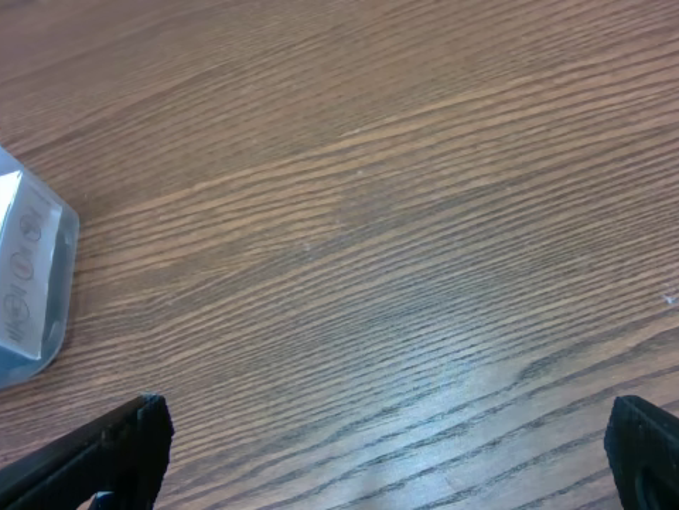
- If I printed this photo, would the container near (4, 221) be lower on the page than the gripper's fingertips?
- no
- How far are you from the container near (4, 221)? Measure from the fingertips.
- ~24.0 cm
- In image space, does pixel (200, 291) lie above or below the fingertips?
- above
